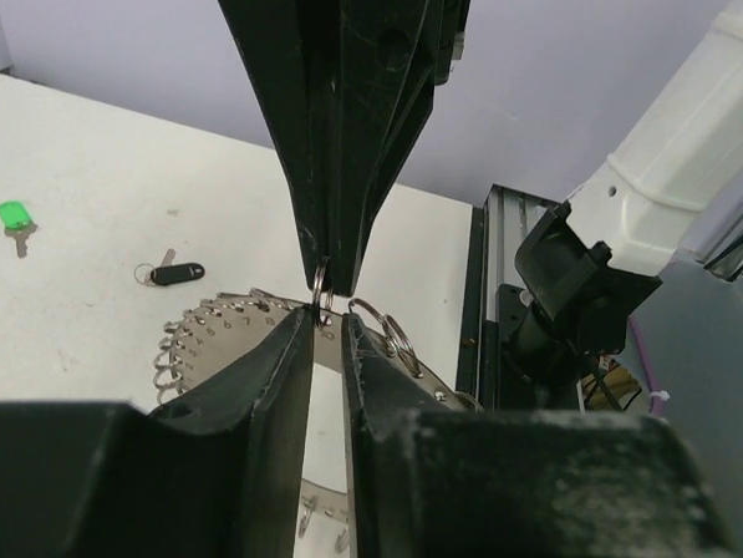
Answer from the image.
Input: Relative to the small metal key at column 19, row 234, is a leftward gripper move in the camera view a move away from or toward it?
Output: toward
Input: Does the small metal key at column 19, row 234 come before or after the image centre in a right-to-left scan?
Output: after
